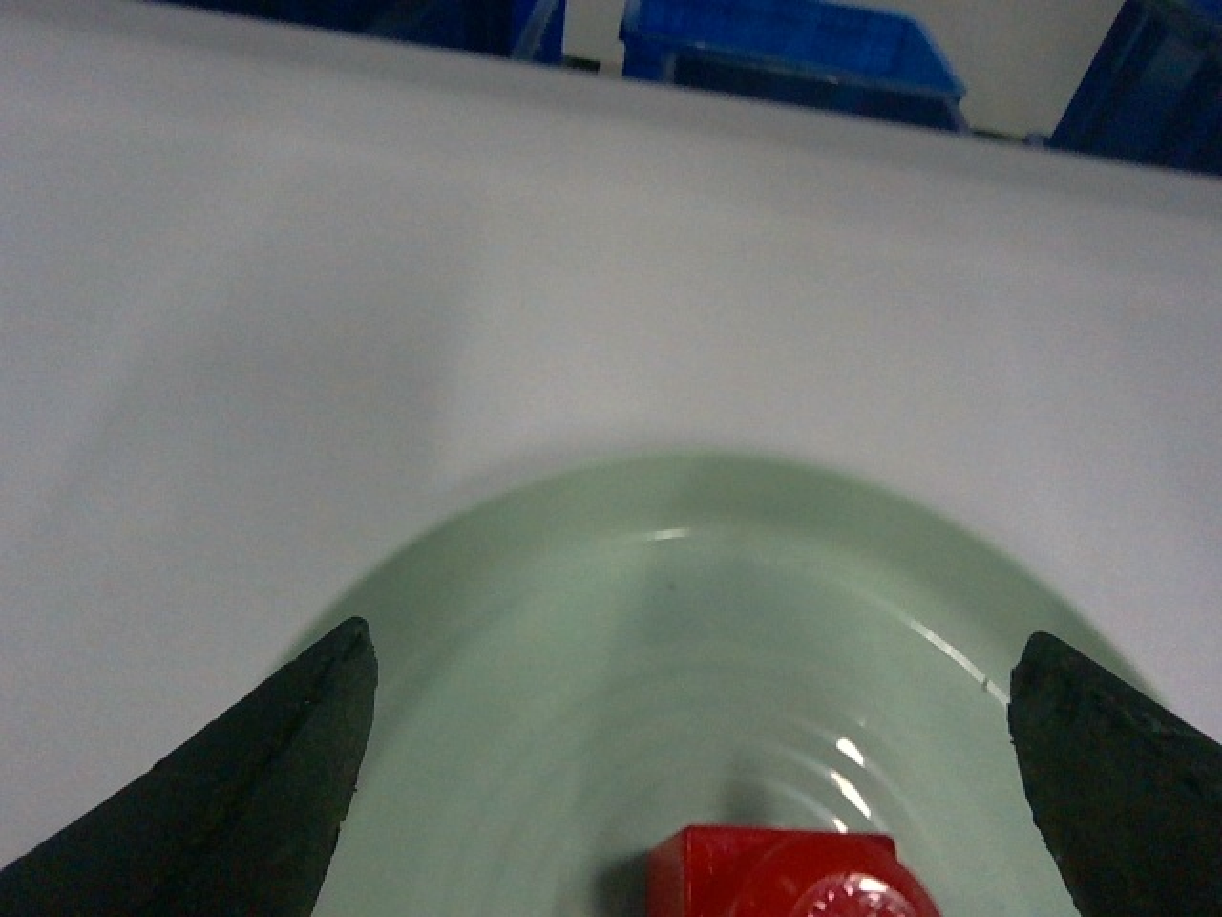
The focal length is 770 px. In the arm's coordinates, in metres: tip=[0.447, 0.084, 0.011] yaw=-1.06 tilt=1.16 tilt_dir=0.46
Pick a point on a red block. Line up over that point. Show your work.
Red block: at (715, 870)
Spot straight below the gripper: (642, 753)
Offset right in the picture ~ 0.009 m
Offset up in the picture ~ -0.022 m
Picture right, in the arm's axes = (cos(yaw), sin(yaw)) = (cos(-1.06), sin(-1.06)) = (0.489, -0.872)
Picture up, in the arm's axes = (-sin(yaw), cos(yaw)) = (0.872, 0.489)
Move = offset right * picture right + offset up * picture up = 0.009 * (0.489, -0.872) + (-0.022) * (0.872, 0.489) = (-0.015, -0.019) m
Goal = tip + move = (0.447, 0.084) + (-0.015, -0.019) = (0.432, 0.065) m
Length of the move = sqrt((-0.015)**2 + (-0.019)**2) = 0.024 m
Already lined up (within 0.02 m)? 0.024 >= 0.02, so no
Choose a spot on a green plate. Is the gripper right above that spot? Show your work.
Green plate: at (634, 650)
Spot straight below the gripper: (642, 753)
Offset right in the picture ~ -0.001 m
Offset up in the picture ~ 0.020 m
Picture right, in the arm's axes = (cos(yaw), sin(yaw)) = (cos(-1.06), sin(-1.06)) = (0.489, -0.872)
Picture up, in the arm's axes = (-sin(yaw), cos(yaw)) = (0.872, 0.489)
Move = offset right * picture right + offset up * picture up = -0.001 * (0.489, -0.872) + 0.020 * (0.872, 0.489) = (0.017, 0.011) m
Goal = tip + move = (0.447, 0.084) + (0.017, 0.011) = (0.464, 0.095) m
Length of the move = sqrt(0.017**2 + 0.011**2) = 0.02025 m
Lined up (within 0.02 m)? 0.02025 >= 0.02, so no
